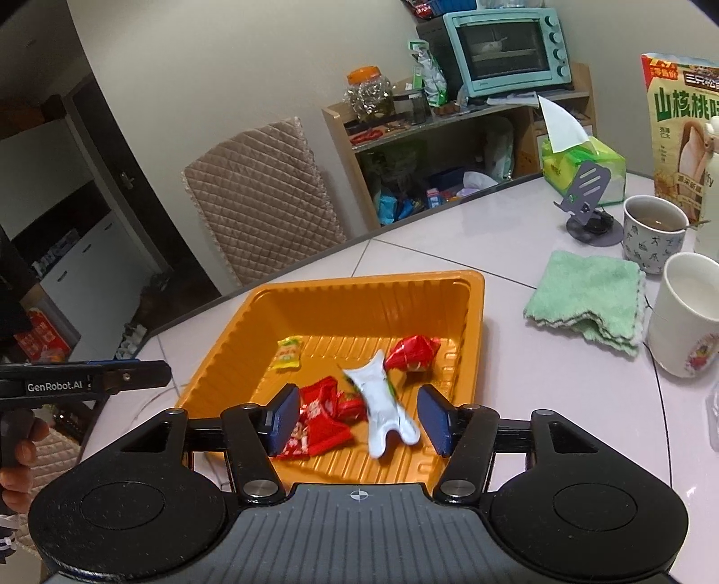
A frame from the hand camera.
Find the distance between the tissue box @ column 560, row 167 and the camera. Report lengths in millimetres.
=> That's 419 millimetres.
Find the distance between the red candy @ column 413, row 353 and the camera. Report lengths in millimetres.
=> That's 284 millimetres.
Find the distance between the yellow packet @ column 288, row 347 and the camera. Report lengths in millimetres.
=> That's 388 millimetres.
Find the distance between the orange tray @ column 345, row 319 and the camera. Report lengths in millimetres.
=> That's 373 millimetres.
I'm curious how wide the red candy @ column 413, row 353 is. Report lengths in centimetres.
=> Looks like 4.0 centimetres.
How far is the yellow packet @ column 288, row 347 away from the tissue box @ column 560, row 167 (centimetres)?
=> Looks like 47.7 centimetres.
